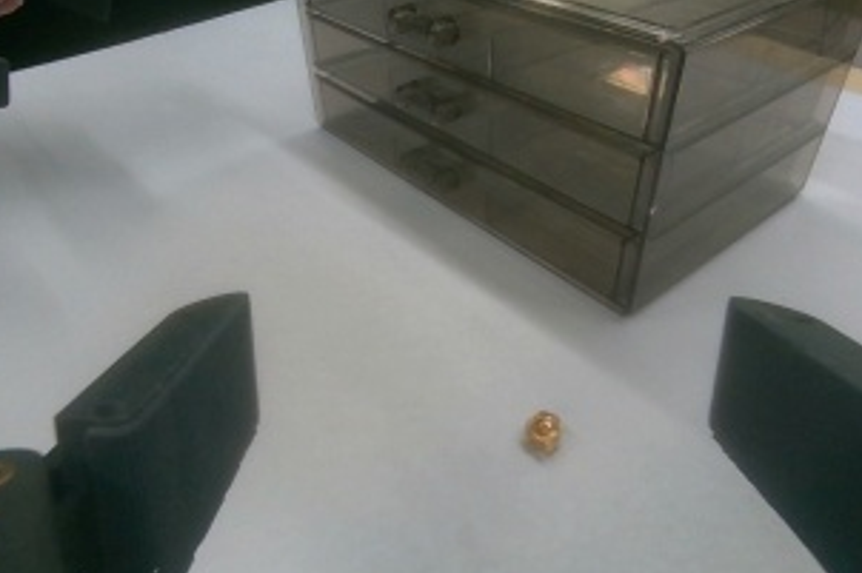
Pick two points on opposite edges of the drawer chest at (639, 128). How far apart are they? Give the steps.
Real size ≈ 25.1 cm
Opposite edges: (326, 128), (823, 128)
Size in the image = 823 − 326 = 497 px
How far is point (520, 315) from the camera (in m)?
0.244
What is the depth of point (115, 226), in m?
0.310
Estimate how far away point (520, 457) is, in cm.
19.4
